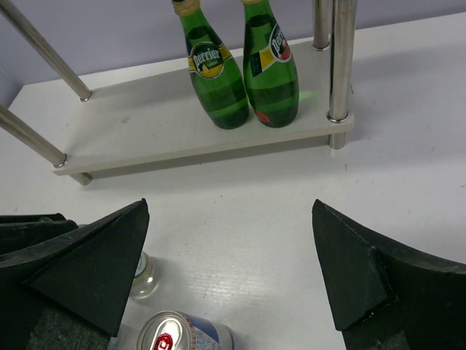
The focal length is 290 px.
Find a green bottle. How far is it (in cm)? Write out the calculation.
Pixel: (215, 74)
Opposite edges: (189, 68), (231, 56)
Span in pixels = √((231 - 189)² + (68 - 56)²) = 44 px
Real span ≈ 5.3 cm
Distance = focal length · real span / span in pixels = 290 · 5.3 / 44 = 34.9 cm
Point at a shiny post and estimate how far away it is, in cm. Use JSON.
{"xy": [36, 41], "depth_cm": 46.6}
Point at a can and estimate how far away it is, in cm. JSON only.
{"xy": [170, 329], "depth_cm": 23.9}
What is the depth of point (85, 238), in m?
0.094
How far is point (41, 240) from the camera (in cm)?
27.9
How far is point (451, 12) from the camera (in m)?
0.533
